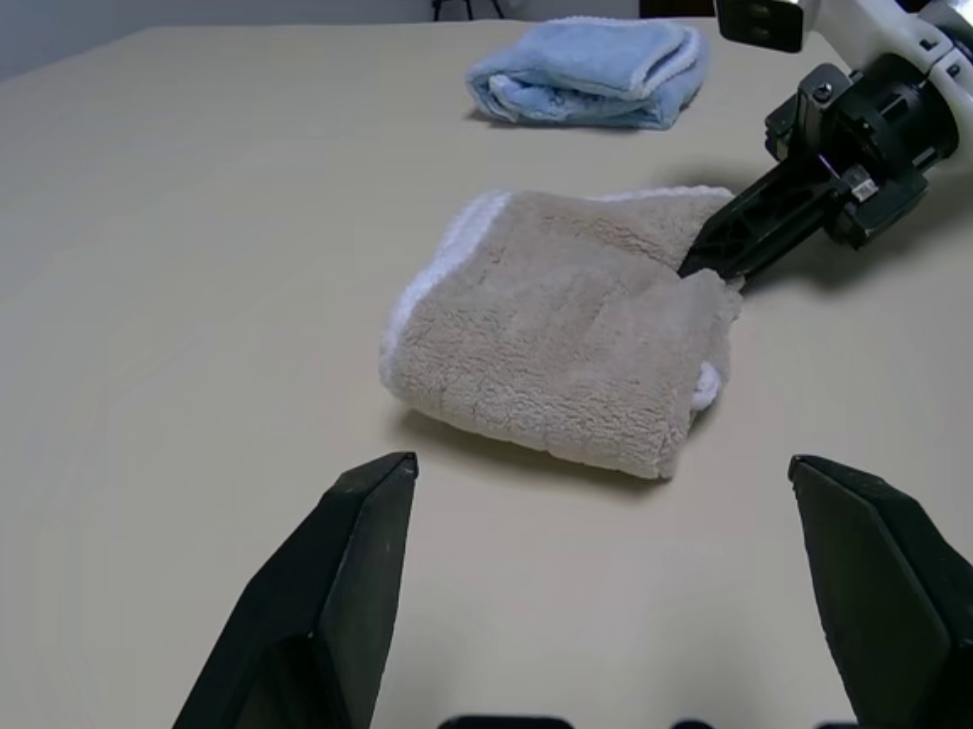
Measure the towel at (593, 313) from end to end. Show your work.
Actual size ≈ 12.8 cm
Opposite edges: (421, 273), (728, 344)
Size in the image = √((728 - 421)² + (344 - 273)²) = 315 px
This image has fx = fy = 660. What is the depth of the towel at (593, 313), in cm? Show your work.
Depth = focal length · actual size / size in the image = 660 · 12.8 / 315 = 26.8 cm
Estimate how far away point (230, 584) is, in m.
0.228
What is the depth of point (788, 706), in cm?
17.6
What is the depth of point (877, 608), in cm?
8.8
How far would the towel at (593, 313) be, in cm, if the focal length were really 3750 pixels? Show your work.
Depth = focal length · actual size / size in the image = 3750 · 12.8 / 315 = 152.4 cm
